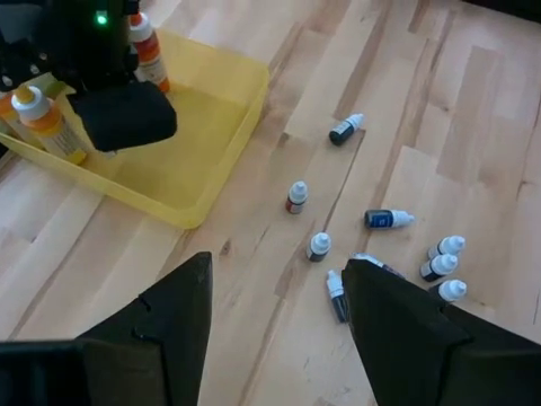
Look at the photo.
What's the depth of the point at [425, 373] in this frame? Use mm. Digits only. 68
please estimate depth for the point at [302, 219]
Use mm. Digits only. 383
Please tell me the depth of the point at [16, 335] as seen from the camera. Use mm. Digits only. 316
Out of the point at [249, 177] and the point at [420, 346], which is closer in? point at [420, 346]
Can you tell how far the point at [281, 283] is from the camera? Use mm. Digits only. 353
Depth of the point at [56, 230] from the viewer? Use mm. Digits only. 359
Between the point at [425, 373] and the point at [249, 177], what's the distance? Use mm. Digits only. 341
